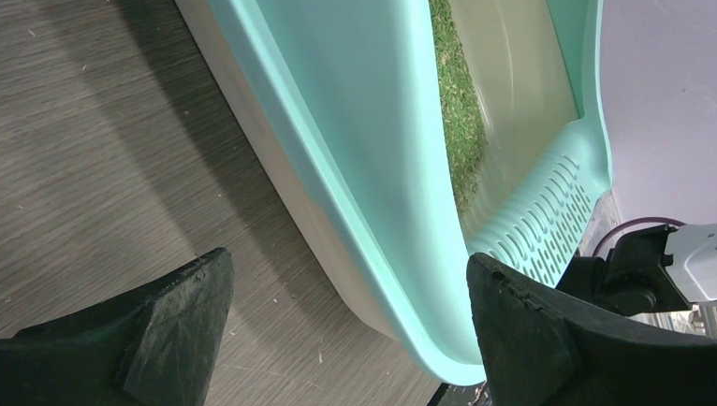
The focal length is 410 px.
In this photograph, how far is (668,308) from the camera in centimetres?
39.9

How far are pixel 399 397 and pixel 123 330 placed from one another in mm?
298

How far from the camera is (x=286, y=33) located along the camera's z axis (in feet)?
0.528

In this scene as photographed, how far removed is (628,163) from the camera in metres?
0.679

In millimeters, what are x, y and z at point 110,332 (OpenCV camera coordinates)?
(-47, 24, 75)

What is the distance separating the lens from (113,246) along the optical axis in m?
0.206

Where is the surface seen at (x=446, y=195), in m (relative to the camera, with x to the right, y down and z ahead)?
(0.040, -0.004, 0.186)

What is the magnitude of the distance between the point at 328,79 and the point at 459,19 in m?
0.299

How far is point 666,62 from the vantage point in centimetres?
57.6

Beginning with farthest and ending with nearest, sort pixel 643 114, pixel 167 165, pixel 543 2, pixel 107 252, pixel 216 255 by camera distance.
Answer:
1. pixel 643 114
2. pixel 543 2
3. pixel 167 165
4. pixel 107 252
5. pixel 216 255

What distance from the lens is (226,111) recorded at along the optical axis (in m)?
0.254

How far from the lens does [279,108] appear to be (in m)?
0.166

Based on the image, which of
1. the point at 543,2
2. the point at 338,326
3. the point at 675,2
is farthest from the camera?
the point at 675,2

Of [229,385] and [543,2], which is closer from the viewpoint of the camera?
[229,385]

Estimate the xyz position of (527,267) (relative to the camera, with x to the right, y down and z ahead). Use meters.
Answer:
(0.117, 0.044, 0.279)

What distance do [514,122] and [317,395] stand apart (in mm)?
317

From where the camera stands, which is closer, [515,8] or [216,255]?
[216,255]

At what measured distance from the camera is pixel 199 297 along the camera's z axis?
0.117 meters

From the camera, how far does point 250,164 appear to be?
262 mm

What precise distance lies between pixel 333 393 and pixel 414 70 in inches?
9.18

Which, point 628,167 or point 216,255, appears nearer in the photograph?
point 216,255

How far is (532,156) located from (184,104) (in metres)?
0.306

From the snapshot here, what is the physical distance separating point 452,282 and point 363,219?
0.057 meters
